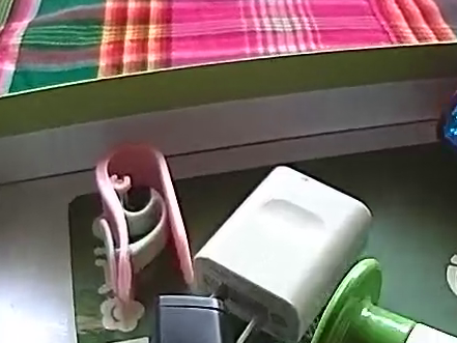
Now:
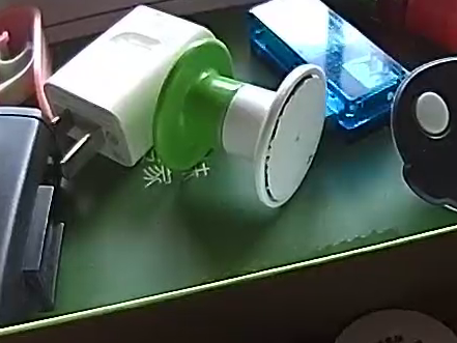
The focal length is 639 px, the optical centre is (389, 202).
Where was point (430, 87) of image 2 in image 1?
out of view
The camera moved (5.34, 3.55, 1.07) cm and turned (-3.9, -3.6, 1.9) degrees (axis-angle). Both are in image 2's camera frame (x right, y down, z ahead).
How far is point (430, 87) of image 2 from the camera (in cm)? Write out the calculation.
In image 1: out of view, so can't triangulate
Estimated depth ≈ 15.5 cm
